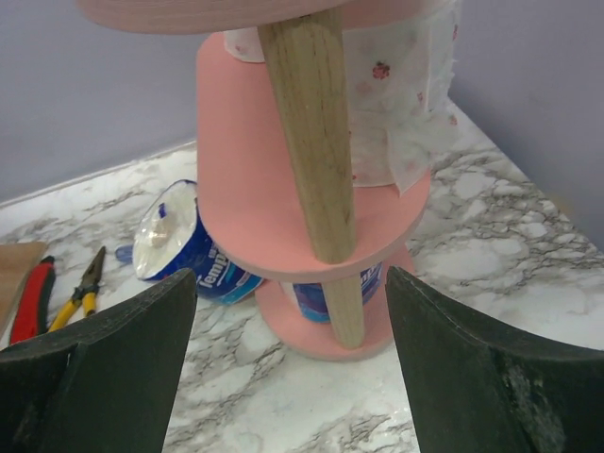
Query: Seen from the camera, which direction should I sweep my arm to get from the wooden post at (x=303, y=49) over to the marble at (x=494, y=244): left or right?
Result: Right.
Query: Poking the wooden post at (x=303, y=49) so it drifts away from the marble at (x=494, y=244): left or right side, as the camera sees it?
Result: Right.
